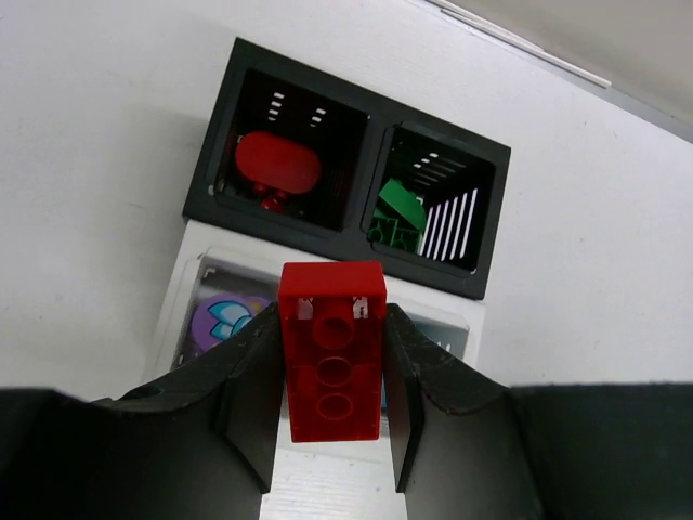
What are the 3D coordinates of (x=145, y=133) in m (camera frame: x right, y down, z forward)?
(-0.164, -0.106, 0.337)

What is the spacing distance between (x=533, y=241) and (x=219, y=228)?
1.115ft

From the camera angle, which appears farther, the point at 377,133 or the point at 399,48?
the point at 399,48

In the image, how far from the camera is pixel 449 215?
32.3 cm

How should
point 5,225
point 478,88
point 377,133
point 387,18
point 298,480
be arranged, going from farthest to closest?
point 478,88
point 387,18
point 298,480
point 5,225
point 377,133

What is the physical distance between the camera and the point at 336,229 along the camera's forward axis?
0.252 m

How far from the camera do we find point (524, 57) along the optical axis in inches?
18.24

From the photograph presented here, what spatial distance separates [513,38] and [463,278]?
341 millimetres

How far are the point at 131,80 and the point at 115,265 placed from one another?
0.489 feet

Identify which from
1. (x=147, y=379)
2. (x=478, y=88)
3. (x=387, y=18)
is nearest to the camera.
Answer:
(x=147, y=379)

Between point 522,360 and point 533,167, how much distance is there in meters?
0.203

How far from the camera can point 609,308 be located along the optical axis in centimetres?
46.8

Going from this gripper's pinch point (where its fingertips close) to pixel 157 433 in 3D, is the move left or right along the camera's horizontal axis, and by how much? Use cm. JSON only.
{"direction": "left", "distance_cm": 1.7}

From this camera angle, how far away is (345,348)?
0.132 meters

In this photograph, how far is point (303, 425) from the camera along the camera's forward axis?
144 mm

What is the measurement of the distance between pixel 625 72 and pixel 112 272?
23.04 inches

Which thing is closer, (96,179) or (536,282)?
(96,179)

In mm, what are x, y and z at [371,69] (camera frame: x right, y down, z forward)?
(21, -186, 400)

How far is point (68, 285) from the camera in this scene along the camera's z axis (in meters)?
0.315

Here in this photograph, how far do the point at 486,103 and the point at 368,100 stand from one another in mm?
233

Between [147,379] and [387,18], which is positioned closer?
[147,379]

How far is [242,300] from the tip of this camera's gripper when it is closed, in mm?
133

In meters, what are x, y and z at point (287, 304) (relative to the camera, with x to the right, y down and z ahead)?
(-0.018, 0.011, 0.126)

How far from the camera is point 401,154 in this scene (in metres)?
0.300

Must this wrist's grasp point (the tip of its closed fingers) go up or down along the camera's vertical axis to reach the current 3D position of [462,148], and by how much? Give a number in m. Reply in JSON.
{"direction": "up", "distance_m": 0.092}

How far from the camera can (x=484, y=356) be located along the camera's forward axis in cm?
41.7

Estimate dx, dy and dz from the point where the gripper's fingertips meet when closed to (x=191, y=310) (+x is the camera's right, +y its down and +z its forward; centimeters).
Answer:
(-8.3, 0.9, 8.8)
